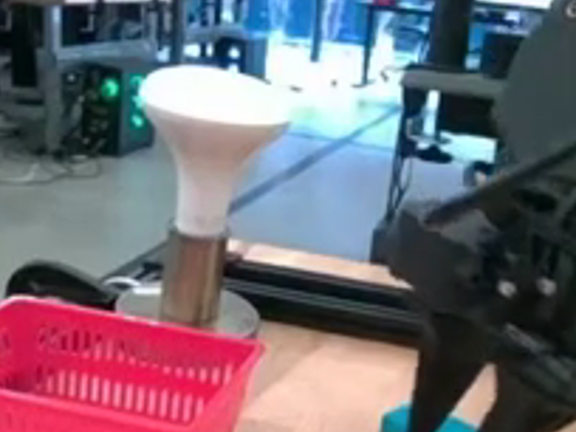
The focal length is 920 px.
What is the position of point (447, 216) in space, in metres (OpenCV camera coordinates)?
(0.065, 0.001, 0.373)

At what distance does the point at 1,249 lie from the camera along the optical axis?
3.293 meters

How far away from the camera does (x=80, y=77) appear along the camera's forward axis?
449.3 cm

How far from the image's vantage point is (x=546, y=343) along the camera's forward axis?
38.8cm

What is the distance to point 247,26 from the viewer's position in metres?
4.447

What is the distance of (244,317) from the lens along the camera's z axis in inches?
24.52

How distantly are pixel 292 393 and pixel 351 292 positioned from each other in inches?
6.24

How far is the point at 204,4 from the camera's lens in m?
4.476

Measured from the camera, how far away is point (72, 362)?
1.688 feet

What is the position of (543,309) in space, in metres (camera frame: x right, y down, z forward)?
(0.110, 0.040, 0.387)

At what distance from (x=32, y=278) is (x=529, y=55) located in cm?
39.8

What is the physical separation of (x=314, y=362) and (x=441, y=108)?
573 millimetres

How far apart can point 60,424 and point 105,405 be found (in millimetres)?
110

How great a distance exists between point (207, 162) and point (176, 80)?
0.170 feet

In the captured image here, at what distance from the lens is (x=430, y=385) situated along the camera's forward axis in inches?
17.55

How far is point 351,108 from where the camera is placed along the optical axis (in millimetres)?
4412

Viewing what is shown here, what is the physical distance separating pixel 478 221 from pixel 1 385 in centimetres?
27.9

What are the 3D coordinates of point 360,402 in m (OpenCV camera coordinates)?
(0.045, 0.116, 0.556)
